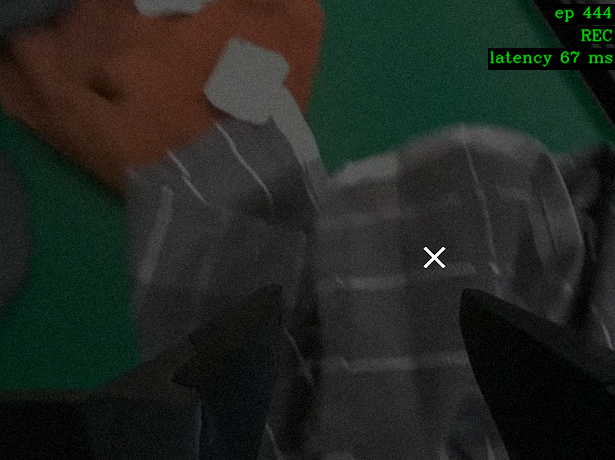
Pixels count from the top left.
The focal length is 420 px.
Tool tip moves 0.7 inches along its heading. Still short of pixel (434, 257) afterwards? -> Yes
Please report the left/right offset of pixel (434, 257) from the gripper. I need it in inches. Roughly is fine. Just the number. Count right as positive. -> +1
